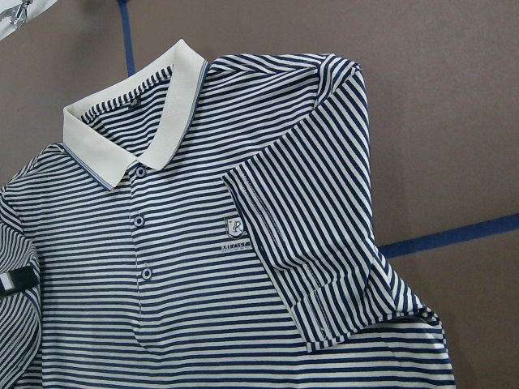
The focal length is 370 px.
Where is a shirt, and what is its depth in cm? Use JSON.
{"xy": [191, 228], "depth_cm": 33.9}
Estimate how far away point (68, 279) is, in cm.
39.0
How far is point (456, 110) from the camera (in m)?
0.270
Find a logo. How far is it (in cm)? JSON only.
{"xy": [235, 230], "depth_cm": 32.3}
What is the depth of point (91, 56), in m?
0.441
